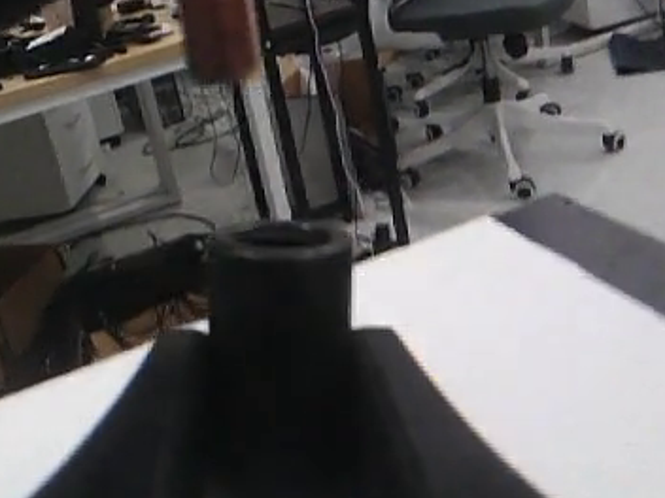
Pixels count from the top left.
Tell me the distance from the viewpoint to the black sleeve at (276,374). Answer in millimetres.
about 108 mm
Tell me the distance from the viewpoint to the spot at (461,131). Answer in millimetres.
about 2905 mm
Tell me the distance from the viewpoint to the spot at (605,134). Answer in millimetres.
about 2731 mm
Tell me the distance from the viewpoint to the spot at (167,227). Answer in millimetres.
about 2790 mm
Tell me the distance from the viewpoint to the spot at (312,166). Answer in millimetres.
about 2574 mm
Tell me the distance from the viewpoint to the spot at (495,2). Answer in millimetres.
about 2422 mm
